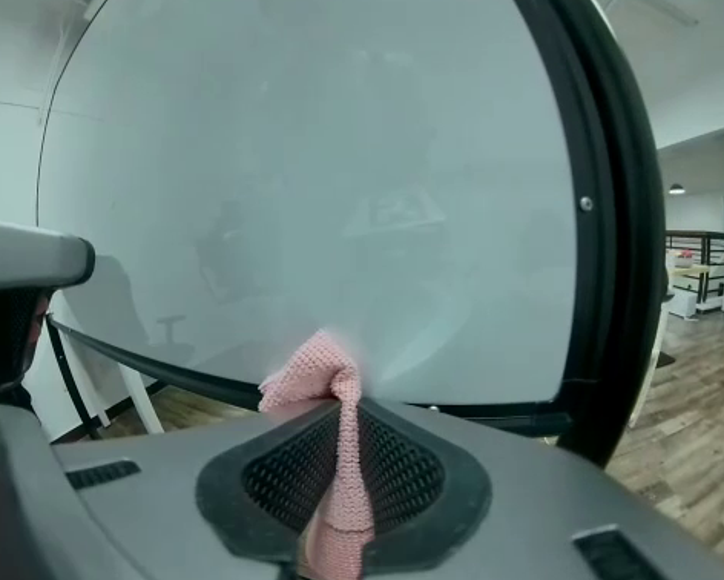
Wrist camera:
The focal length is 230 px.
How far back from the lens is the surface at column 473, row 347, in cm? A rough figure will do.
About 11 cm.

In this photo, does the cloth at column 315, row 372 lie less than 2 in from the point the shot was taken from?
No.

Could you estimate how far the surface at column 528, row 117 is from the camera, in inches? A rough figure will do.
About 3 in.

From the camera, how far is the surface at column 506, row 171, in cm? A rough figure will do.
About 9 cm.

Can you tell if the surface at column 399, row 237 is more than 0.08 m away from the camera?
Yes.

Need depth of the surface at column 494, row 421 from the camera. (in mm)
About 106 mm.

